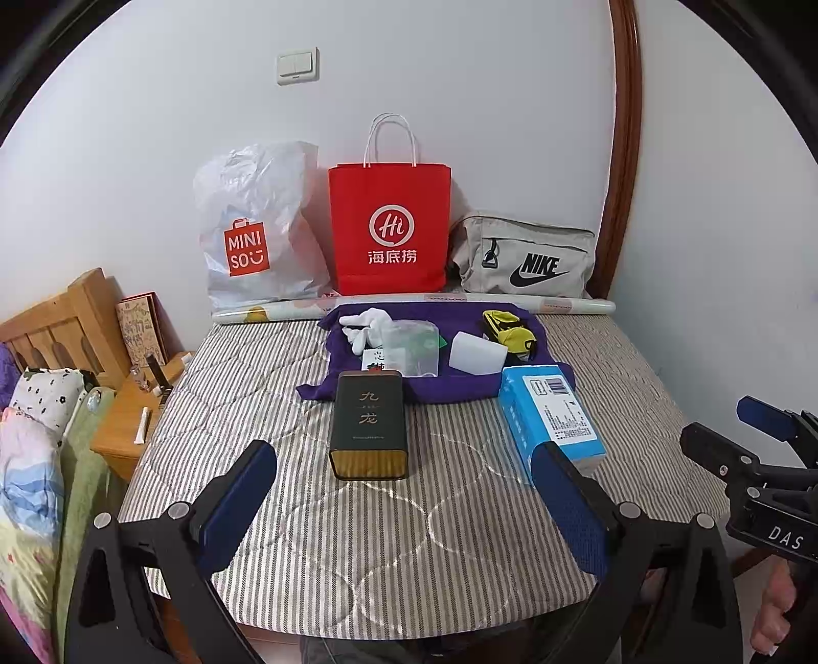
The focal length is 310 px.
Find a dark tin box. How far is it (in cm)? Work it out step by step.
Position in the image: (369, 424)
Opposite edges: (332, 425), (406, 423)
Span in the image = sqrt((406 - 332)^2 + (425 - 423)^2) = 74 px
Physical span: about 7.8 cm
Depth = focal length * physical span / span in the image = 310 * 7.8 / 74 = 32.7 cm
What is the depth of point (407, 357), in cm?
46.2
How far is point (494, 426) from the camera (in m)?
0.40
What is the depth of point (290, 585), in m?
0.23
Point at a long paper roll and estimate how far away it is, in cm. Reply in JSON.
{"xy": [563, 305], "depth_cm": 61.1}
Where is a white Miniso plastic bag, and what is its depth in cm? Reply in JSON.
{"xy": [256, 230], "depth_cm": 47.9}
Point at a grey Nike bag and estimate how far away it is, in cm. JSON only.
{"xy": [527, 261], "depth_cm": 59.6}
